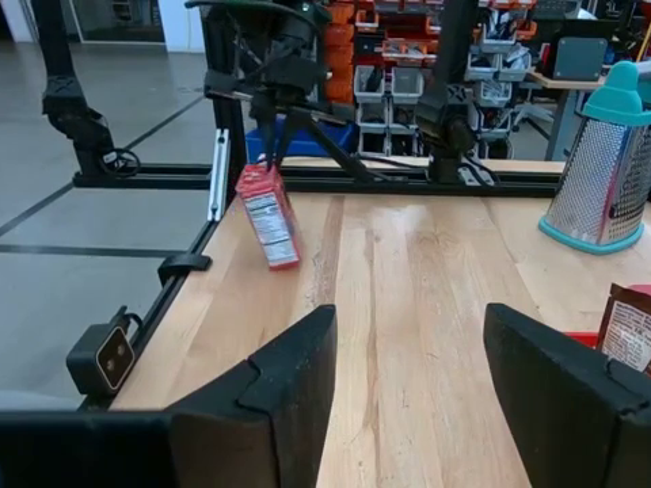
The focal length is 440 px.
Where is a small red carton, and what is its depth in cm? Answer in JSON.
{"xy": [261, 190], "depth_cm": 50.0}
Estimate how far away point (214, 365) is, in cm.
42.0
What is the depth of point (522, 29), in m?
2.166
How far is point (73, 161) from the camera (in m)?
3.057
